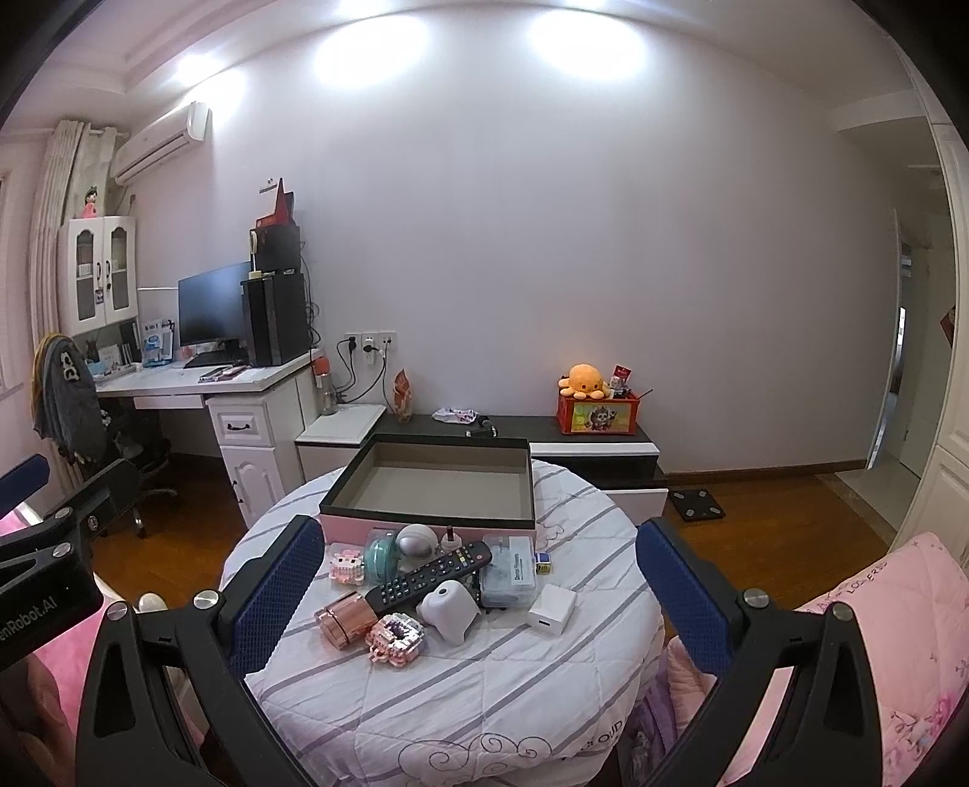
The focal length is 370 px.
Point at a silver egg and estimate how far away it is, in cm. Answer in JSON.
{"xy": [416, 539], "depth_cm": 40.5}
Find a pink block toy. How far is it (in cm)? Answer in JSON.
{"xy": [397, 636], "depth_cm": 31.4}
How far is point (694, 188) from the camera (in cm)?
131.5
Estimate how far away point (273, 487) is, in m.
1.323
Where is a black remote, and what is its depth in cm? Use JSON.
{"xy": [430, 579], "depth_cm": 36.7}
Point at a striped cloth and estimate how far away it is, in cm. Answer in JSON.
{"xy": [461, 697], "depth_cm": 26.3}
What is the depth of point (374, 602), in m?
0.361
